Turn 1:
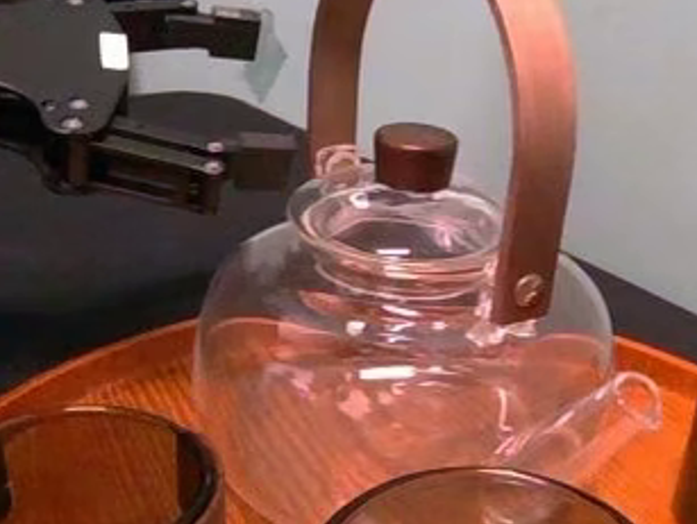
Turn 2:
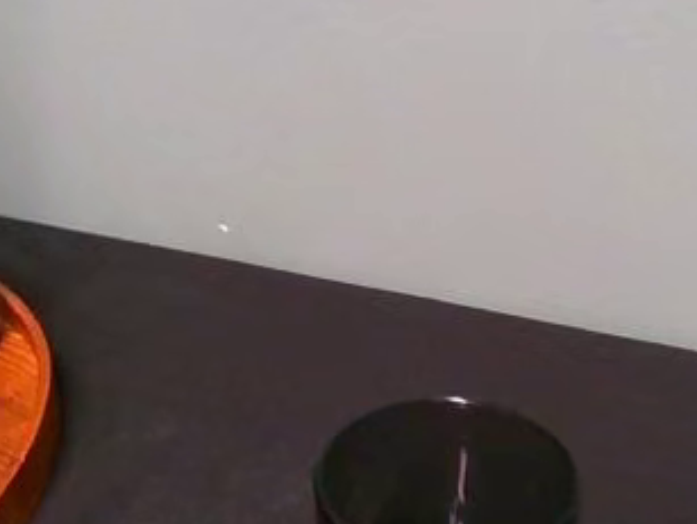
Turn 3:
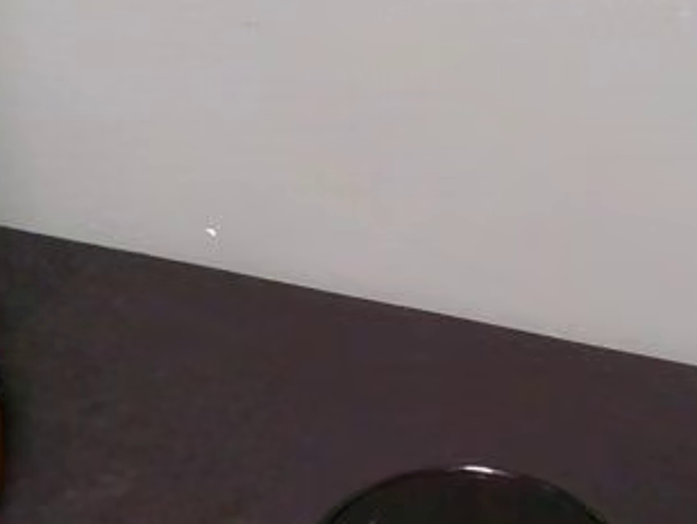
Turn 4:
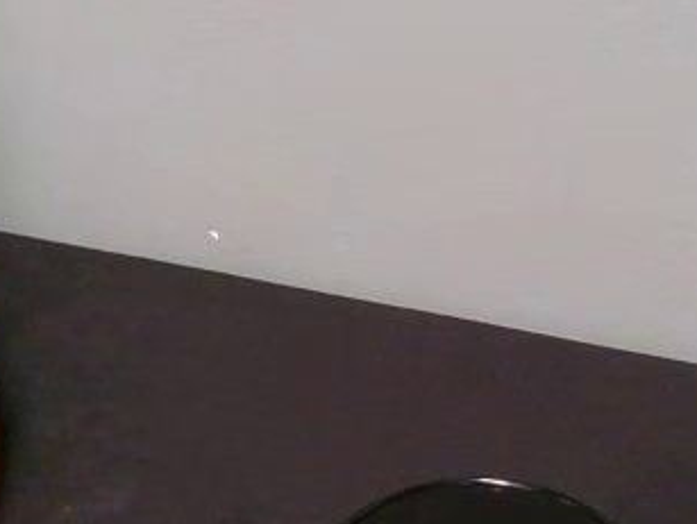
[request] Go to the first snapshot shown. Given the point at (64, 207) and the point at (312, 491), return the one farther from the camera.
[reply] The point at (64, 207) is deeper.
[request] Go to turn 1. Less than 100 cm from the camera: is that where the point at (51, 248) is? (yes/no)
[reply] Yes.
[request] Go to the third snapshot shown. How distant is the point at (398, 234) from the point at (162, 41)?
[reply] Looks like 12.4 cm.
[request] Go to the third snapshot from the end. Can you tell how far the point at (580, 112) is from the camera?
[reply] Roughly 36.3 cm.
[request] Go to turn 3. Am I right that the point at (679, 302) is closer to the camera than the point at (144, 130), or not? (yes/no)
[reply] Yes.
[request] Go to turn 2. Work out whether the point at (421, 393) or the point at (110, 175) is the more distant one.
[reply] That would be the point at (110, 175).
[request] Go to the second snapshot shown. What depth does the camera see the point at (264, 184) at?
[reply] The depth is 44.5 cm.
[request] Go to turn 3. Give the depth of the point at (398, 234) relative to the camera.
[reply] About 36.3 cm.
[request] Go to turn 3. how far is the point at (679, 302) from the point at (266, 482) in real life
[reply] Estimated: 16.1 cm.
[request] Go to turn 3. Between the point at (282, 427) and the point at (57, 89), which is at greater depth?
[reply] The point at (57, 89), I'd say.
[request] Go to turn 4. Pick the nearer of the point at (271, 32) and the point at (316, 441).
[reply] The point at (316, 441) is nearer.
